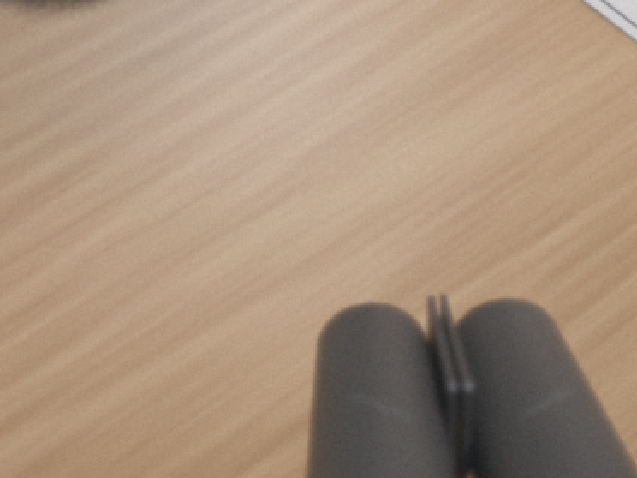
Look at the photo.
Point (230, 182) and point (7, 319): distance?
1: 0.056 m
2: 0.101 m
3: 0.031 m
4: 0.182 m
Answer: 1
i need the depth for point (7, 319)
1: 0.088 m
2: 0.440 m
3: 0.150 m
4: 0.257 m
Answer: 3
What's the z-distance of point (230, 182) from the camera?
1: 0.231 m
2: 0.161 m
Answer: 2
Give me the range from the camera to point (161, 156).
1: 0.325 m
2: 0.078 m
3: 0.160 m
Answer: 3
